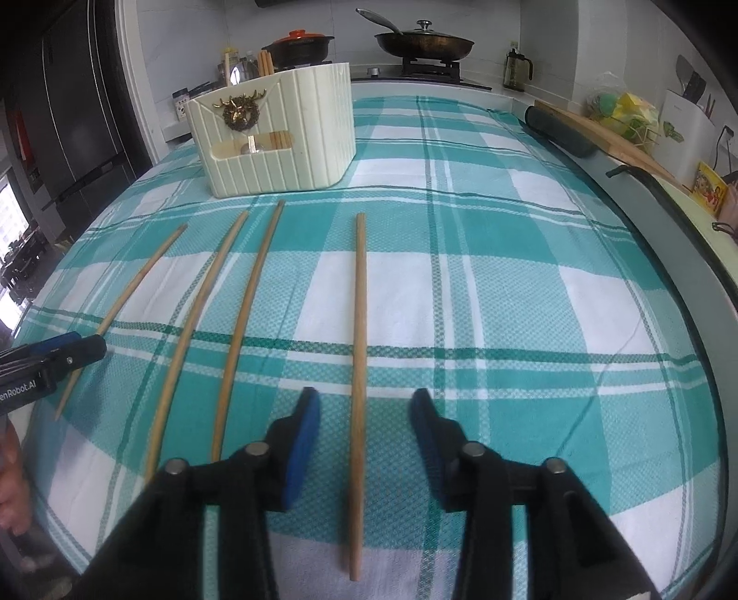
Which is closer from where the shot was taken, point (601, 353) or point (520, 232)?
point (601, 353)

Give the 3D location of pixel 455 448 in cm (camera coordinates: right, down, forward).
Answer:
(2.7, 3.7, 7.3)

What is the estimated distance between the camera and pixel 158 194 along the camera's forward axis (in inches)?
12.80

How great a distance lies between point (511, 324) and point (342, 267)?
11.3cm

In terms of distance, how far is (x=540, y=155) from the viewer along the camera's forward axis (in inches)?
13.19

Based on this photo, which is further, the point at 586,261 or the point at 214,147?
the point at 214,147

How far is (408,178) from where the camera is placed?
0.860ft

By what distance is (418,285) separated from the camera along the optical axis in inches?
6.78

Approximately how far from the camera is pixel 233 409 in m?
0.128

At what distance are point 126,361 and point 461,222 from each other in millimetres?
277

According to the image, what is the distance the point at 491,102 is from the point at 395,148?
45.2 cm

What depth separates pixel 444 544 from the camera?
0.086 metres

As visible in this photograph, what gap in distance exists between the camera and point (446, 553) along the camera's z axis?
8.3 centimetres

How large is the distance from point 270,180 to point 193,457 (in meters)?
0.250

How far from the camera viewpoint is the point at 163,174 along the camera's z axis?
1.299 ft

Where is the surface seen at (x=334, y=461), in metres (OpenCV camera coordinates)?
(-0.013, 0.062, 0.113)

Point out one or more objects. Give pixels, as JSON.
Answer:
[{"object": "lidded pan", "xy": [425, 41]}]
